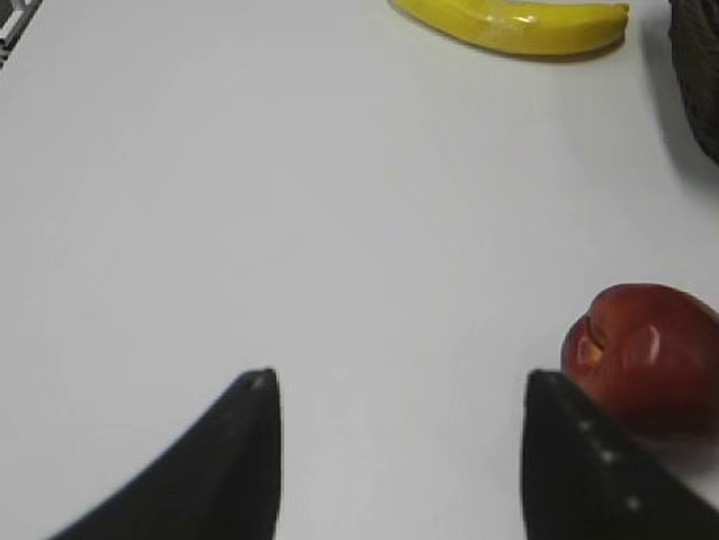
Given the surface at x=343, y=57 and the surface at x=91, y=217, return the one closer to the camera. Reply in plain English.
From the camera's viewpoint, the closer of the surface at x=343, y=57 and the surface at x=91, y=217 is the surface at x=91, y=217.
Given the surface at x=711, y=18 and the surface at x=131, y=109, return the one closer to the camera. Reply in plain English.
From the camera's viewpoint, the closer of the surface at x=711, y=18 and the surface at x=131, y=109 is the surface at x=711, y=18.
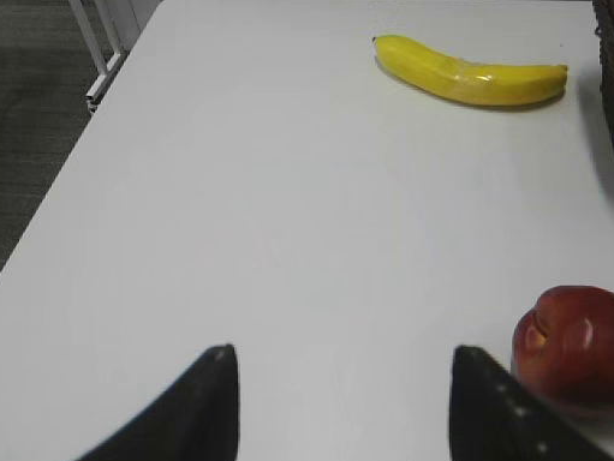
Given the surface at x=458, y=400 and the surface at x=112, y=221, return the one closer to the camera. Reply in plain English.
From the camera's viewpoint, the closer of the surface at x=458, y=400 and the surface at x=112, y=221 is the surface at x=458, y=400.
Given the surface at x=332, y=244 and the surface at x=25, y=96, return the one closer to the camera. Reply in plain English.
From the camera's viewpoint, the closer of the surface at x=332, y=244 and the surface at x=25, y=96 is the surface at x=332, y=244.
